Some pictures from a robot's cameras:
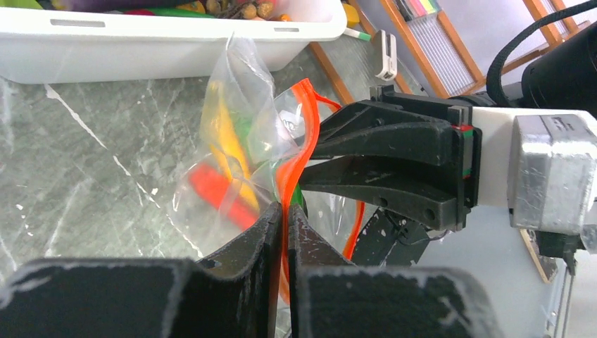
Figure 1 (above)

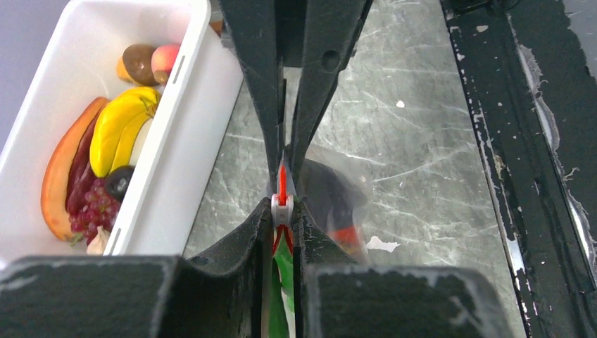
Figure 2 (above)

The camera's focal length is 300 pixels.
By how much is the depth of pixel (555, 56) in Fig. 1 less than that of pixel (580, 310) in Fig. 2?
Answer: 9.6 cm.
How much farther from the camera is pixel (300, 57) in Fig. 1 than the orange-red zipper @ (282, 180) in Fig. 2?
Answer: 41.3 cm.
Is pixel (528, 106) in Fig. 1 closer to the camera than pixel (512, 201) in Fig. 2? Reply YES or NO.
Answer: YES.
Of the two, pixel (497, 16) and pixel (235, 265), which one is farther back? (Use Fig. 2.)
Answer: Pixel (497, 16).
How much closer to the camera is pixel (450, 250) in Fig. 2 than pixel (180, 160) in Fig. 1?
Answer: 7.5 cm.
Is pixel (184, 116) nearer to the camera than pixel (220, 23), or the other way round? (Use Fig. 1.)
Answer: Pixel (220, 23).
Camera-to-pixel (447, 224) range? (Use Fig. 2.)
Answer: 33.6 cm.
